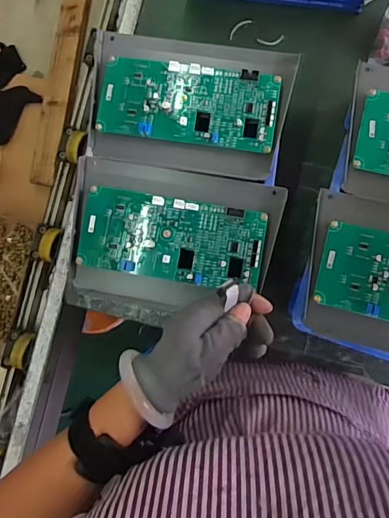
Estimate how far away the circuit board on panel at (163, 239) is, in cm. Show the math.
Opposite edges: (75, 231), (270, 261)
Actual size ≈ 21.3 cm
Apparent size = sqrt((270 - 75)^2 + (261 - 231)^2) = 197 px
Focal length ≈ 450 px
Depth = focal length * actual size / apparent size = 450 * 21.3 / 197 = 48.7 cm
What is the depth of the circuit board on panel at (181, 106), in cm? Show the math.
Opposite edges: (93, 95), (285, 119)
Actual size ≈ 21.9 cm
Apparent size = sqrt((285 - 93)^2 + (119 - 95)^2) = 193 px
Depth = focal length * actual size / apparent size = 450 * 21.9 / 193 = 51.1 cm
